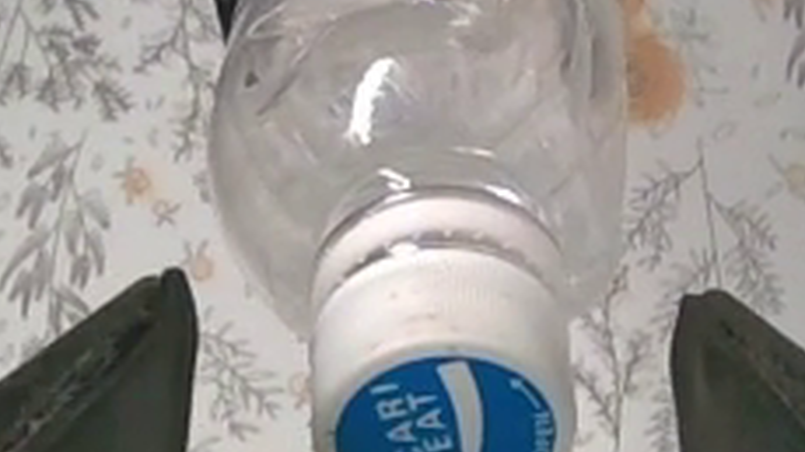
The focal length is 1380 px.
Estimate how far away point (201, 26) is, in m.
0.55
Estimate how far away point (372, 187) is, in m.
0.17
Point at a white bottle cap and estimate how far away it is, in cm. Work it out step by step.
Position in the image: (435, 348)
Edges: (313, 359), (568, 359)
Size in the image = 568 − 313 = 255 px
Physical size ≈ 2.8 cm
Depth = focal length × physical size / size in the image = 1380 × 2.8 / 255 = 15.2 cm
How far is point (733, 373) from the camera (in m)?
0.12
